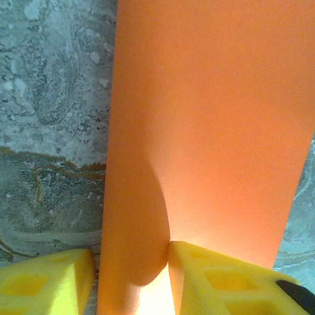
Input: Operator question: is the sheet seen at [204, 118] on the right of the gripper? Return JSON.
Output: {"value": true}
Input: How far must you still advance to be level with the sheet seen at [204, 118], in millimeters? Return JSON.
Output: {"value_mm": 10}
